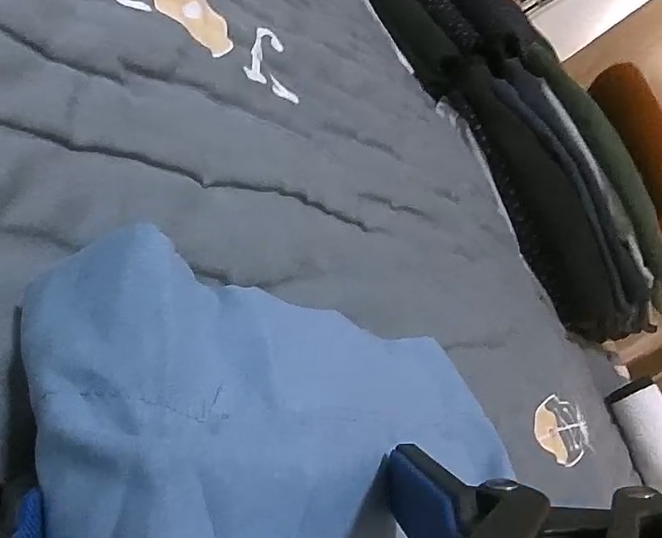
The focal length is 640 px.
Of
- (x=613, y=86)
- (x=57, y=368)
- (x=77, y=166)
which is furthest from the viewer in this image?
(x=613, y=86)

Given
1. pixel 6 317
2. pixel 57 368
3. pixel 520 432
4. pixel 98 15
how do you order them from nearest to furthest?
1. pixel 57 368
2. pixel 6 317
3. pixel 98 15
4. pixel 520 432

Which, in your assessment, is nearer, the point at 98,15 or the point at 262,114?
the point at 98,15

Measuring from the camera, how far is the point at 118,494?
9.7 centimetres

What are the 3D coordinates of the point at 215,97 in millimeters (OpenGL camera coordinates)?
(-55, 84, -299)

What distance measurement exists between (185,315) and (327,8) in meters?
0.574

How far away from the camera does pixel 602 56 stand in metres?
1.697

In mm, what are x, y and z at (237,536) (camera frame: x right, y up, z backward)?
(-15, -46, -103)

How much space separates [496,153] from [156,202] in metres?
0.584

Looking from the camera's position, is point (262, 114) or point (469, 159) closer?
point (262, 114)

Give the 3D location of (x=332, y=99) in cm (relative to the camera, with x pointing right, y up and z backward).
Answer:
(0.3, 12.0, -44.3)

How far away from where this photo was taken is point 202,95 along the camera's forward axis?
28.9 cm

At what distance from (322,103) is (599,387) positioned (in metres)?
0.459

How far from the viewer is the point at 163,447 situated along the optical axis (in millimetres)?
103

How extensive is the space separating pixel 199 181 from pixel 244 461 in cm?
16.2

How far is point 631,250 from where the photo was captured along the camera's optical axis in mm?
635

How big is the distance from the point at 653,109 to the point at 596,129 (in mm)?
84

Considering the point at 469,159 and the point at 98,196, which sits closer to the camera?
the point at 98,196

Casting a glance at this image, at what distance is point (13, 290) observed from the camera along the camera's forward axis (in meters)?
0.145

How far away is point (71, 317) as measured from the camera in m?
0.115

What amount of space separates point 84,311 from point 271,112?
247mm

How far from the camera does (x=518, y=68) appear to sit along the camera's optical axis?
29.30 inches

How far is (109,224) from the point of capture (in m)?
0.187
